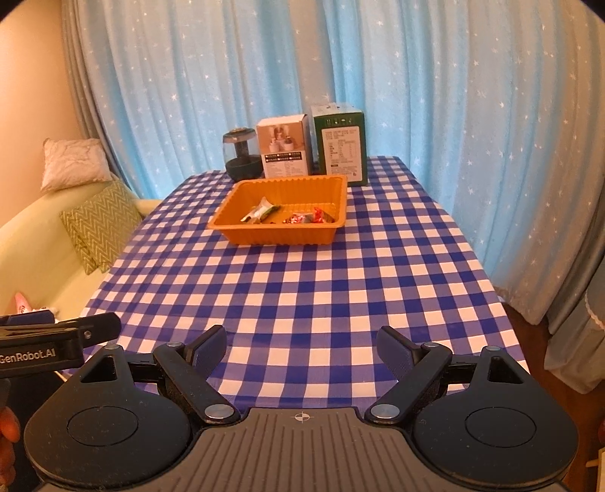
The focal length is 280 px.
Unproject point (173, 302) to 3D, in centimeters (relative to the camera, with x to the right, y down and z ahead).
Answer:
(-23.5, 7.5, 48.1)

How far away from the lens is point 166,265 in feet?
1.894

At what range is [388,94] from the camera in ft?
2.623

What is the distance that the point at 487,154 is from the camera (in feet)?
2.618

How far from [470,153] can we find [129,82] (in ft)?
5.314

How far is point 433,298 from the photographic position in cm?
41.2

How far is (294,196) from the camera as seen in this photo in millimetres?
685

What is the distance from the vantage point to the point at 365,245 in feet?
1.773

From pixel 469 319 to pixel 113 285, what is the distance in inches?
27.65

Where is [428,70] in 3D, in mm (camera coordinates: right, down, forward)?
(439, -661, 738)

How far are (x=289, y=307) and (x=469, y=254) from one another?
0.353 meters

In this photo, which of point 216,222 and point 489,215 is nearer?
point 216,222

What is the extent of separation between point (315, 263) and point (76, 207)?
1.350 metres

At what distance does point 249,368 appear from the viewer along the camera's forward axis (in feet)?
1.186

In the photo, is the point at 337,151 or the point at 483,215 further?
the point at 483,215

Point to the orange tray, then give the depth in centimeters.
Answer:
(280, 231), 54.0 centimeters

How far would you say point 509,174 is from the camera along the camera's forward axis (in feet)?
2.649

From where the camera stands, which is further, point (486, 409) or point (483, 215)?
point (483, 215)
